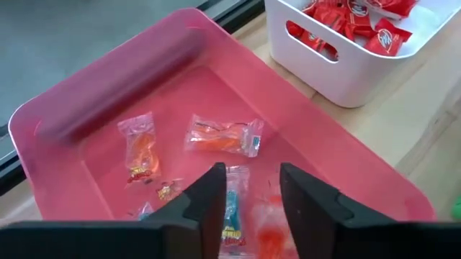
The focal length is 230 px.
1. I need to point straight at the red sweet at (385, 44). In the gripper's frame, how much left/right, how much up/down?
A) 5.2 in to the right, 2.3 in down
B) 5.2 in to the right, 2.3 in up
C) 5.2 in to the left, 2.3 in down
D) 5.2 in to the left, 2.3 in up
B)
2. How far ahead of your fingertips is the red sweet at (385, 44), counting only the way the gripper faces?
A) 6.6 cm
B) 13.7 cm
B)
